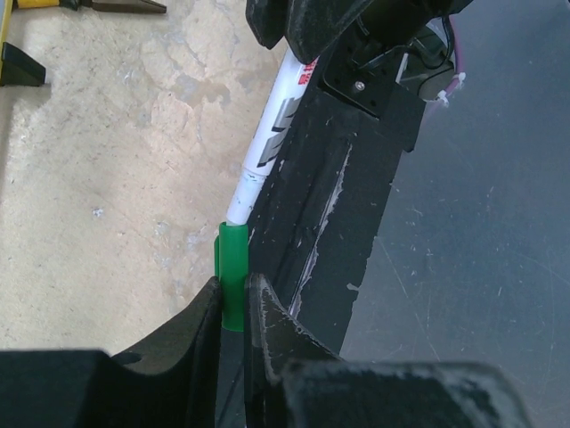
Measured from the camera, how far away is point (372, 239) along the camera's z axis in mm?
337

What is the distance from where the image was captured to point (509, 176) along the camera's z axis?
42.3cm

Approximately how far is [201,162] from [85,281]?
0.121 meters

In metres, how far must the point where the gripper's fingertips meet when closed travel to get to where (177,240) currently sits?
0.144

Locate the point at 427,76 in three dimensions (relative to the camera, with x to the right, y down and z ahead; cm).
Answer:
(14.6, -14.2, 40.5)

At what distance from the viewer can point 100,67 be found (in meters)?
0.283

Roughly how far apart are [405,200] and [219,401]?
30.7cm

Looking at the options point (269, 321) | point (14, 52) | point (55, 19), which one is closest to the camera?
point (269, 321)

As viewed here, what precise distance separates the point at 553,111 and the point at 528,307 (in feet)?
0.809

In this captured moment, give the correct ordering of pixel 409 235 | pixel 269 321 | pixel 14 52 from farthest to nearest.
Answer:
pixel 409 235
pixel 14 52
pixel 269 321

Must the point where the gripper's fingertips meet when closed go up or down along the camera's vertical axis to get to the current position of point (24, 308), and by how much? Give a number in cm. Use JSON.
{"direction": "down", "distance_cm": 3.4}

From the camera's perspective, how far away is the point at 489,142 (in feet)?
1.388

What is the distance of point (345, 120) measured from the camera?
0.357m

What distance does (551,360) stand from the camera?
0.390 m

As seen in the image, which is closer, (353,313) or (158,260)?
(158,260)

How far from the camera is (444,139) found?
0.398 meters

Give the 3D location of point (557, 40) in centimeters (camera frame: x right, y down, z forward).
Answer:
(35.5, -22.6, 52.1)

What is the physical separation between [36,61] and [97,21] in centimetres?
6.7

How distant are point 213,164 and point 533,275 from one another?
1.124 feet

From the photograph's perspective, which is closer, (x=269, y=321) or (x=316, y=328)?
(x=269, y=321)

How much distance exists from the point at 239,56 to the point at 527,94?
35.4 centimetres

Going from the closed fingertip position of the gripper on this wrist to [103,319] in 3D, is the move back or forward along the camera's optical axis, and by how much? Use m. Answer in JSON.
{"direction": "forward", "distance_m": 0.099}

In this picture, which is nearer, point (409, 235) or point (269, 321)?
point (269, 321)

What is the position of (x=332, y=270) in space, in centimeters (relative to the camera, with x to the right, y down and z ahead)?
(3.8, 4.6, 31.5)

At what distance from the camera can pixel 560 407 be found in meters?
0.381

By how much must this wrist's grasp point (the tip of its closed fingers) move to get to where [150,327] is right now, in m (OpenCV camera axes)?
(-0.075, 0.053, 0.110)

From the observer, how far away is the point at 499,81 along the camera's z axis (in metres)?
0.454
